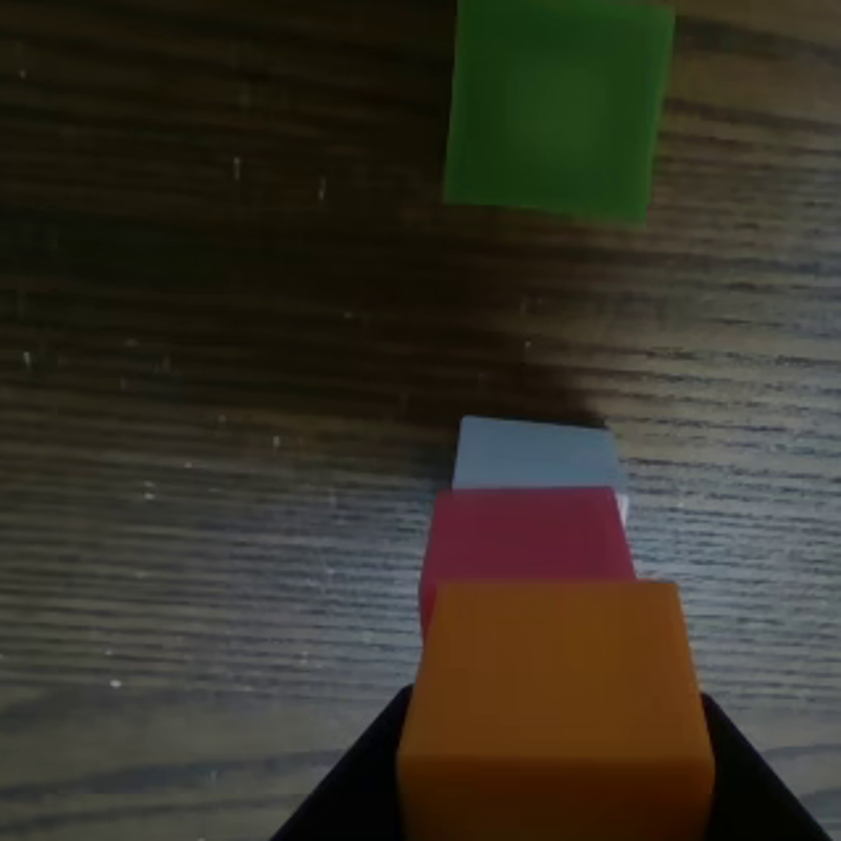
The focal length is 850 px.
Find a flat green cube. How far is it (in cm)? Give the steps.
Pixel: (561, 98)
Edge pixels: (452, 89), (661, 112)
Size in pixels = √((661 - 452)² + (112 - 89)²) = 210 px
Real size ≈ 2.6 cm
Depth = focal length × real size / size in pixels = 850 × 2.6 / 210 = 10.5 cm
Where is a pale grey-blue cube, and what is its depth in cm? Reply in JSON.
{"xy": [529, 448], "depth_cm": 13.8}
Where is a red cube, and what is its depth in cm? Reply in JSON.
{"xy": [526, 545], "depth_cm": 11.0}
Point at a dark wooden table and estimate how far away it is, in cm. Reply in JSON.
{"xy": [35, 348], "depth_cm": 13.7}
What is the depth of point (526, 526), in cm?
11.3
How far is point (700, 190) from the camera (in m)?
0.13
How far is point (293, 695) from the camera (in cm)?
16.4
